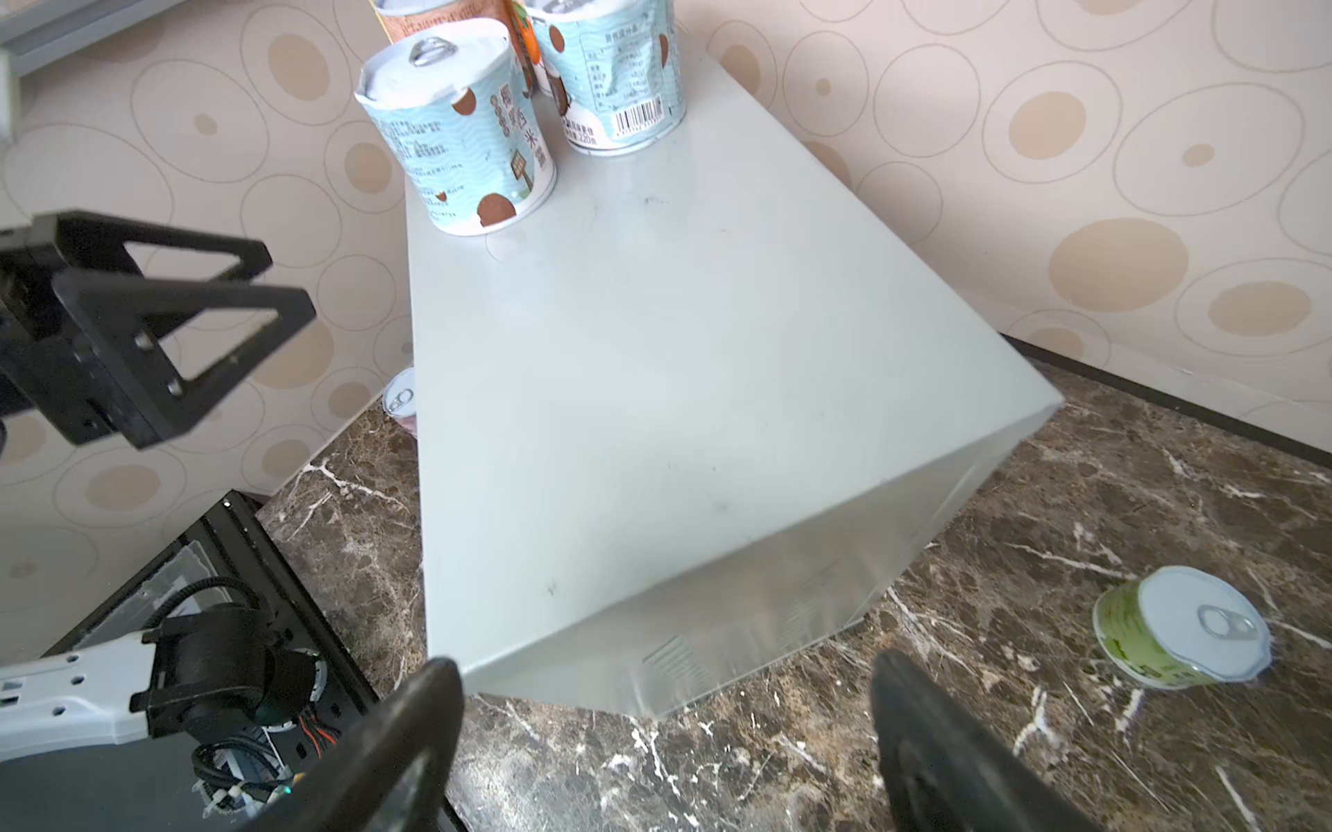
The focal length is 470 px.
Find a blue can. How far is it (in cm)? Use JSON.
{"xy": [608, 41], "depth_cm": 22.0}
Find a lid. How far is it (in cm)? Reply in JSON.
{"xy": [441, 59], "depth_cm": 21.9}
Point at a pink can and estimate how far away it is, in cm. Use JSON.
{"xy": [399, 396], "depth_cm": 59.9}
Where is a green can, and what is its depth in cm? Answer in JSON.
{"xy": [1181, 631], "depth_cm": 34.5}
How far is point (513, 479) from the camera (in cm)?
16.3
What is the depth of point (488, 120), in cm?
21.2
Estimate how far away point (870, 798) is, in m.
0.371
